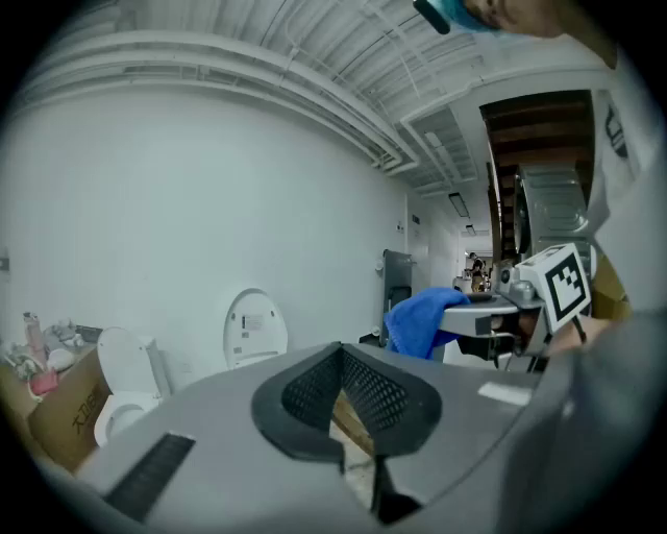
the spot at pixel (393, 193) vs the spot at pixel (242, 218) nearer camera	the spot at pixel (242, 218)
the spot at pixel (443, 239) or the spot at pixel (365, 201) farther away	the spot at pixel (443, 239)
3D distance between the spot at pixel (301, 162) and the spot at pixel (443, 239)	3.69 metres
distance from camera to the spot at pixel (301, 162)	1.30 metres
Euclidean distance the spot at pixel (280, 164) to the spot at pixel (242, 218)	0.59 metres
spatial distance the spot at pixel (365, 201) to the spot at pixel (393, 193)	0.70 metres
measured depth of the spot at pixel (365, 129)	1.33 metres
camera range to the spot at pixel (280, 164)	1.19 metres
